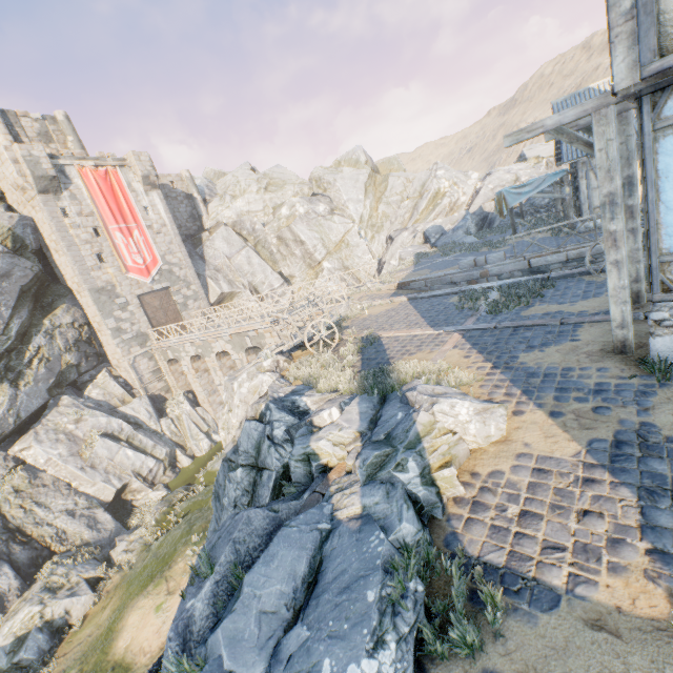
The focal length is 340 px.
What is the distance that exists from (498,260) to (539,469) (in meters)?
13.2

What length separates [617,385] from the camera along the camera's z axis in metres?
5.18

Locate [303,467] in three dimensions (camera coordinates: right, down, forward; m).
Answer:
(-0.56, 2.22, 5.70)

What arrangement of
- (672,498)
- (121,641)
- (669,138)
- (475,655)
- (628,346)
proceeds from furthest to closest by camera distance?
(121,641)
(628,346)
(669,138)
(672,498)
(475,655)

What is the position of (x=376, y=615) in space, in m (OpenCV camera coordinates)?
(0.34, 2.32, 2.80)

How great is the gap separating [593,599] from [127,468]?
25.1m

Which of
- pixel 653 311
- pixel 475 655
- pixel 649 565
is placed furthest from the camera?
pixel 653 311

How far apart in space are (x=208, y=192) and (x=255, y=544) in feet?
132

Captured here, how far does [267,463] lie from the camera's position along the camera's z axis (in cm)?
681

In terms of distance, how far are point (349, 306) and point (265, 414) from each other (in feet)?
31.6

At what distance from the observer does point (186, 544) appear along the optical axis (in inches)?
584

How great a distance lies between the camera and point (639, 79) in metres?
3.99

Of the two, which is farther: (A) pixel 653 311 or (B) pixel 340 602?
(A) pixel 653 311

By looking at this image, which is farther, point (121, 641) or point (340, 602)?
point (121, 641)

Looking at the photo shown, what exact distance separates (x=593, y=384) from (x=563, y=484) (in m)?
2.33

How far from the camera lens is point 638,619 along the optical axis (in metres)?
2.58

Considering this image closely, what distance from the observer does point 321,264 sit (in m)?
35.7

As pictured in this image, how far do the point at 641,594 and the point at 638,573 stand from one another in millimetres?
185

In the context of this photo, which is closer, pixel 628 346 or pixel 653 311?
pixel 653 311

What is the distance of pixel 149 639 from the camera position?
39.1 ft

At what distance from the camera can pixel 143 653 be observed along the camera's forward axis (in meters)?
11.7

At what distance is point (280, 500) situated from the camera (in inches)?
219

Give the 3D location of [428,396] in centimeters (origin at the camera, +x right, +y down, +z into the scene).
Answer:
(145, 95, 531)
